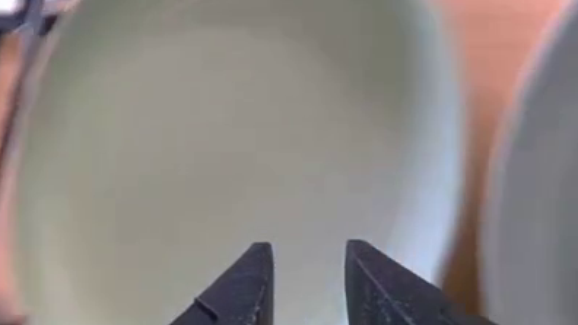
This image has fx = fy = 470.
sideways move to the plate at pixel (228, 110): left by 0.025 meters
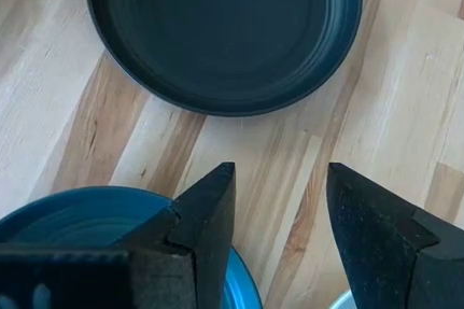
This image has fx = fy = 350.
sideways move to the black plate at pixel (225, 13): left by 0.033 meters
